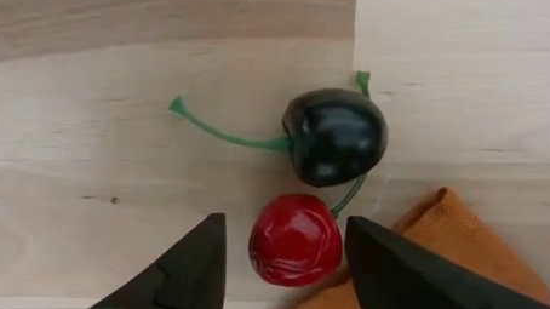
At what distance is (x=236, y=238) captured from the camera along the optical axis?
12.1 centimetres

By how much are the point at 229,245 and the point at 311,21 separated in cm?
7.0

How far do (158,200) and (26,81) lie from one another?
51 mm

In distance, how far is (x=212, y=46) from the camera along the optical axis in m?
0.107

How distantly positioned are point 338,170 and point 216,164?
37mm

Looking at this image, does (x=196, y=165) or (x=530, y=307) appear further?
(x=196, y=165)

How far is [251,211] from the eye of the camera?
0.390 feet

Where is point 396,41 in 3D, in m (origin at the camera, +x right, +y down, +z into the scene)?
(0.032, -0.030, 0.109)

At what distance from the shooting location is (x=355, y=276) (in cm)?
10.0

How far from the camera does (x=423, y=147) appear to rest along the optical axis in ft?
0.381

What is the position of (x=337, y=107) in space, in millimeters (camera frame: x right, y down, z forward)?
(15, -11, 95)

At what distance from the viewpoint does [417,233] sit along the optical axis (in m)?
0.115

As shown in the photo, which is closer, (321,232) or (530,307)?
(530,307)

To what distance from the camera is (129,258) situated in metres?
0.121

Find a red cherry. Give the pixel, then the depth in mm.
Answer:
(296, 239), 101 mm

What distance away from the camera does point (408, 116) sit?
114mm

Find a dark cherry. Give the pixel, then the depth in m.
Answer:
[336,136], 0.095 m

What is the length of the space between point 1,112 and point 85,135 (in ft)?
0.084
